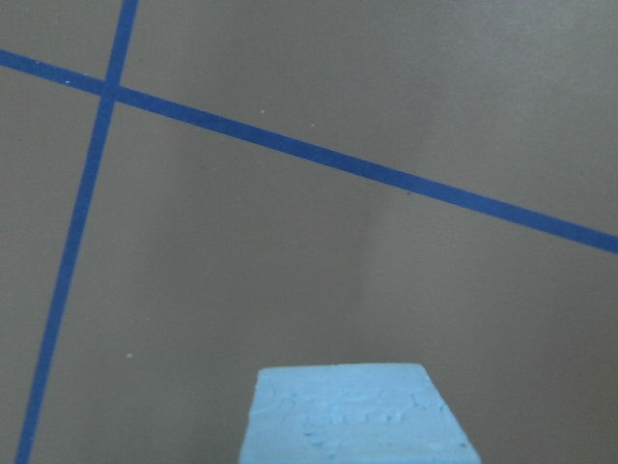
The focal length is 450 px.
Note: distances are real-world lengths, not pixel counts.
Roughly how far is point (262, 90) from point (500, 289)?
7.57 inches

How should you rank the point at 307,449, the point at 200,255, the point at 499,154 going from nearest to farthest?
the point at 307,449 → the point at 499,154 → the point at 200,255

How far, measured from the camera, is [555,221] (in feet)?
0.876

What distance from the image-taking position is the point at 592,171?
0.861 feet

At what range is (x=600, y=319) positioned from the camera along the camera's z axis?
0.270 m

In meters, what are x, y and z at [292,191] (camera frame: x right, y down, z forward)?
(-0.011, -0.024, 0.282)

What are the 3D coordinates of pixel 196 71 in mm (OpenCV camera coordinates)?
(-71, -100, 281)

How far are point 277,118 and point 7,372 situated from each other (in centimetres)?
26.0

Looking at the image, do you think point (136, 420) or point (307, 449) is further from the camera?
point (136, 420)

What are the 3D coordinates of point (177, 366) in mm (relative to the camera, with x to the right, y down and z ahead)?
(-89, 92, 299)

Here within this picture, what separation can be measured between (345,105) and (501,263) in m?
0.136

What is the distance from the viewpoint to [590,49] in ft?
0.842

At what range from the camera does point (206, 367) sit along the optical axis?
11.71 inches

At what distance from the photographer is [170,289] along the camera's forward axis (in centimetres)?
29.5

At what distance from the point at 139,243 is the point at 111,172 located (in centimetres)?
5.0

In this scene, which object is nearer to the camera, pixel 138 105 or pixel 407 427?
pixel 407 427

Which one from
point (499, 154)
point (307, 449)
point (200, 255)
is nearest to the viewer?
point (307, 449)

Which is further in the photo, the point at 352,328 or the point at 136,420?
the point at 136,420

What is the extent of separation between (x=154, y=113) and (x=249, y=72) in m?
0.067

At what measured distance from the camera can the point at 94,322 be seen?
303 millimetres

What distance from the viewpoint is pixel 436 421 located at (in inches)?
5.33

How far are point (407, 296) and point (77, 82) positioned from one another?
0.253 m

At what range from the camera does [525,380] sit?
0.910 feet
